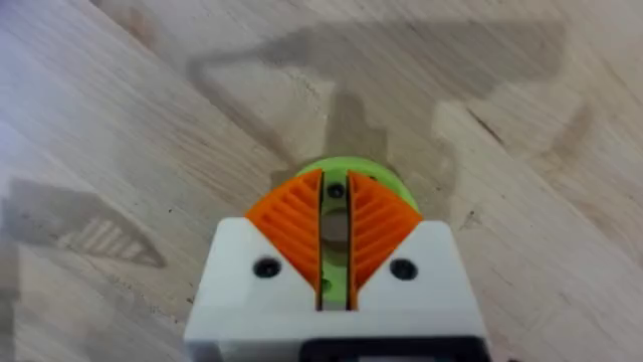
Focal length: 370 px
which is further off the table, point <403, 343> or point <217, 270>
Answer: point <403, 343>
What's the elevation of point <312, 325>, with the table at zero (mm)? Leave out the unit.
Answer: 144
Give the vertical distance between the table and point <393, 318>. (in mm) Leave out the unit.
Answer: 141
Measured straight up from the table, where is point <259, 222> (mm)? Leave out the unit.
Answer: 102
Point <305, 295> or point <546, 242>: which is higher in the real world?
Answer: point <305, 295>
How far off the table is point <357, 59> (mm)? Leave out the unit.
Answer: 0
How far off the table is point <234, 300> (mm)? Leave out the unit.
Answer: 136
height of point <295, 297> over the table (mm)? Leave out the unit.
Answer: 135
